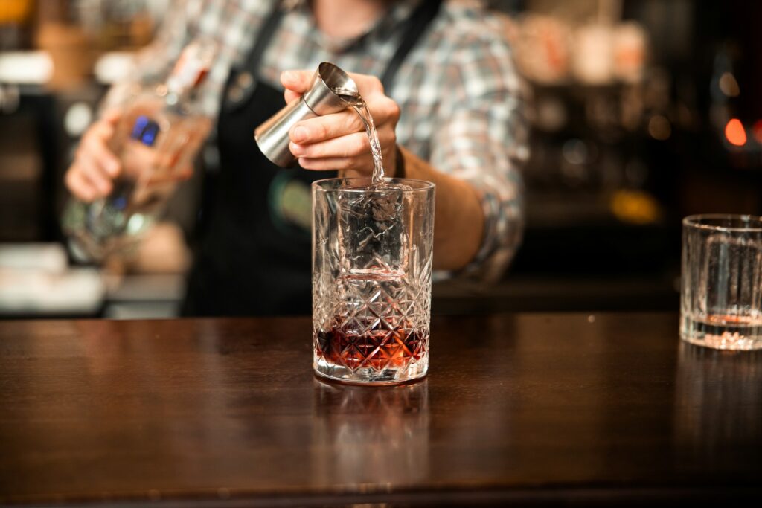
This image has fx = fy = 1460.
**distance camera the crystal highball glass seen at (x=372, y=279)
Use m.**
About 1.032 m from the camera.

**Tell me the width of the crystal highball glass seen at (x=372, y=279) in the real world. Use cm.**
Approximately 8.3 cm.

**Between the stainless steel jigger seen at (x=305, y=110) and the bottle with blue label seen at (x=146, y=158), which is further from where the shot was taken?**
The bottle with blue label.

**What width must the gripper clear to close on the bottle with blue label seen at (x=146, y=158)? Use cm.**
8.0 cm

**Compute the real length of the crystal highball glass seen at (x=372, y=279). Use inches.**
It's about 5.7 in long.

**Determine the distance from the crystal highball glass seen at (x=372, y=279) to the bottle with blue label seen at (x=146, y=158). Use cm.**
Roughly 43.5 cm.

